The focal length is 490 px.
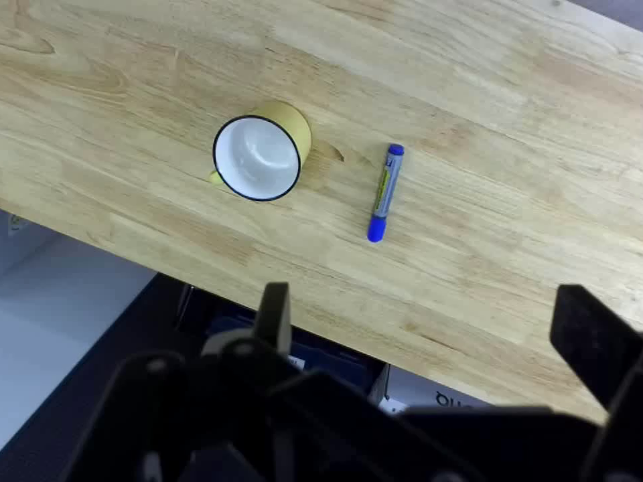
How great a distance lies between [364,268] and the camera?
0.667 meters

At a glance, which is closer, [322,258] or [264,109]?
[264,109]

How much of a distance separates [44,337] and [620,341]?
1.361 metres

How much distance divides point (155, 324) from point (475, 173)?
1.041 meters

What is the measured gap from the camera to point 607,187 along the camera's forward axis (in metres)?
0.548

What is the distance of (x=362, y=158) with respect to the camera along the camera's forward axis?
591 millimetres

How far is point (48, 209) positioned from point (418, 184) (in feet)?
1.751

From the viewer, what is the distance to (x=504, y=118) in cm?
53.5

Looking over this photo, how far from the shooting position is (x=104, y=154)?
660 millimetres

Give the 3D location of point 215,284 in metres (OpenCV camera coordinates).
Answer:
(-0.157, 0.065, 0.734)

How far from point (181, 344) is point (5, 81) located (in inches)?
32.84

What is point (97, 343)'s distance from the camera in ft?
4.072

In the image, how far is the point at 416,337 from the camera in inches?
27.85

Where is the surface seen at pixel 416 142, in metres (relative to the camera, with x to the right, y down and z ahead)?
(0.111, -0.114, 0.567)

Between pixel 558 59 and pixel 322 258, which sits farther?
pixel 322 258

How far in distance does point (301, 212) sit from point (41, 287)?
3.332 feet

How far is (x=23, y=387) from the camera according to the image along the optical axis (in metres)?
1.122

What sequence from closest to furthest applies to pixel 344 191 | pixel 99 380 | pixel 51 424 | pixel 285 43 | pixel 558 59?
1. pixel 558 59
2. pixel 285 43
3. pixel 344 191
4. pixel 51 424
5. pixel 99 380

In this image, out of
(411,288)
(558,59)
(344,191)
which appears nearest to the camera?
(558,59)

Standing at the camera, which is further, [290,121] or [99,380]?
[99,380]

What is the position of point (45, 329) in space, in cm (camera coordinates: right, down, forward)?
(-69.1, 22.3, 124.7)

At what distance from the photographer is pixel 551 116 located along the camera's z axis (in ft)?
1.720

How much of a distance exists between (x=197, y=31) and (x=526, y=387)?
25.38 inches
